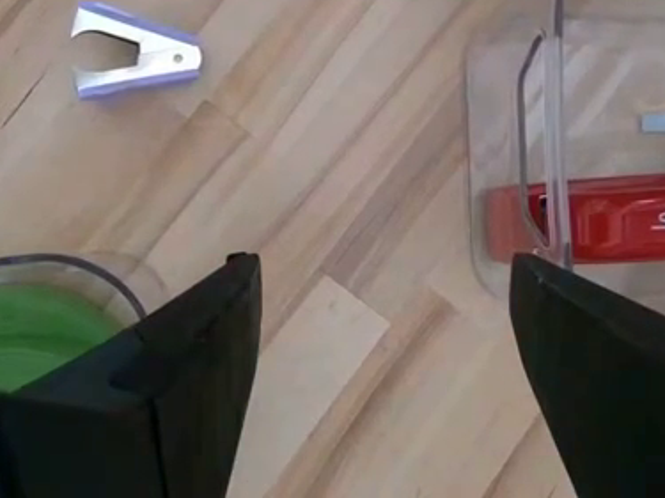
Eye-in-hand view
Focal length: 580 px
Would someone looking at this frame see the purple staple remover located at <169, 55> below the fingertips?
No.
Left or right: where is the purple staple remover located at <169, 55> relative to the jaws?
Pretty sure it's left.
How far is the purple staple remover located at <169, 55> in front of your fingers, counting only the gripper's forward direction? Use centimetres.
Estimated 16.3 centimetres.
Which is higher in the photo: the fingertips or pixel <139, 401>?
The fingertips are higher in the photo.
